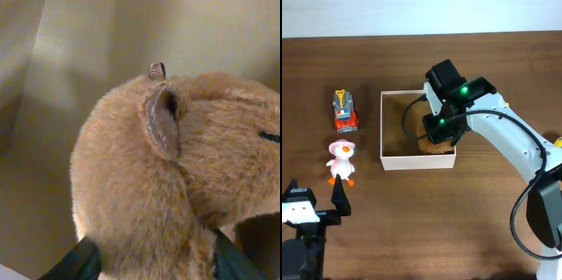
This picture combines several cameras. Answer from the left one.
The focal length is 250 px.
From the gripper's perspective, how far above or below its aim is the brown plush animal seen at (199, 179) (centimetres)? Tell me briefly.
Around 2.8cm up, I think.

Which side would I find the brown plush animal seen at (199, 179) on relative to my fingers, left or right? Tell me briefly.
Looks like right.

